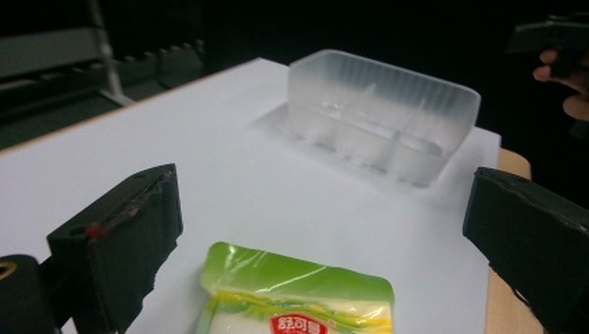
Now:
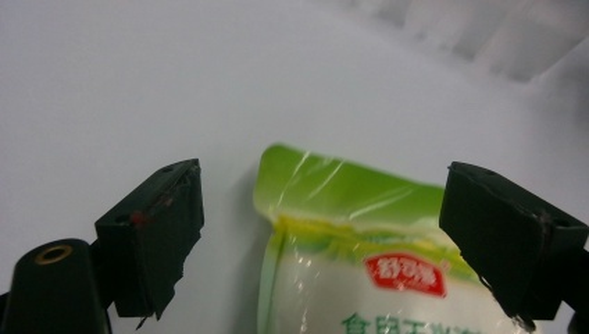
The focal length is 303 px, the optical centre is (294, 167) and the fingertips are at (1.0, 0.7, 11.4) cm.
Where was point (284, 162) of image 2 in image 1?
[223, 253]
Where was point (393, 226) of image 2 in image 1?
[299, 296]
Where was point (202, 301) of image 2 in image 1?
out of view
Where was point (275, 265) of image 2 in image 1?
[209, 322]
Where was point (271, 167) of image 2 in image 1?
[214, 258]
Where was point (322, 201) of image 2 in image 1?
[249, 279]
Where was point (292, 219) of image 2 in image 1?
[225, 292]
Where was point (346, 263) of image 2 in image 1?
[256, 320]
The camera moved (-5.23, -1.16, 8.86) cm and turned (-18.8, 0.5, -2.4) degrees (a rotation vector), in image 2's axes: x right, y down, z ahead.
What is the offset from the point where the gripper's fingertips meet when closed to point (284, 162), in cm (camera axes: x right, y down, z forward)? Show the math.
Match in image 1: (223, 253)
Lens distortion: small
Corrected for the turn = (223, 253) rotated by (18.8, -0.5, 2.4) degrees = (221, 148)
Parallax in x = 221 − 284 = -63 px
Pixels from centre = 221 − 294 = -73 px
Depth = (focal length × move right − pixels from centre × move ahead) / parallax = (303 × (-5.23) − (-73) × 8.86) / (-63) = (-1584.69 − (-646.78)) / (-63) = -937.91 / (-63) = 14.9 cm
Right of the camera = (x − centre x) × depth / focal length = (284 − 294) × 14.9 / 303 = -0.5 cm
Down from the camera = (y − centre y) × depth / focal length = (162 − 167) × 14.9 / 303 = -0.2 cm
From the fingertips = (right, down, depth) − fingertips = (-0.5, -0.2, 14.9) − (1.0, 0.7, 11.4) = (-1.5, -0.9, 3.5) cm
Between the fingers? no
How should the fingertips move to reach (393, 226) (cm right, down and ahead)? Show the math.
Match in image 1: (299, 296)
Lens distortion: small
Corrected for the turn = (299, 296) rotated by (18.8, -0.5, 2.4) degrees = (293, 190)
Parallax in x = 293 − 393 = -100 px
Pixels from centre = 293 − 294 = -1 px
Depth = (focal length × move right − pixels from centre × move ahead) / parallax = (303 × (-5.23) − (-1) × 8.86) / (-100) = (-1584.69 − (-8.86)) / (-100) = -1575.83 / (-100) = 15.8 cm
Right of the camera = (x − centre x) × depth / focal length = (393 − 294) × 15.8 / 303 = 5.2 cm
Down from the camera = (y − centre y) × depth / focal length = (226 − 167) × 15.8 / 303 = 3.1 cm
From the fingertips = (right, down, depth) − fingertips = (5.2, 3.1, 15.8) − (1.0, 0.7, 11.4) = (4.2, 2.4, 4.4) cm
Between the fingers? no
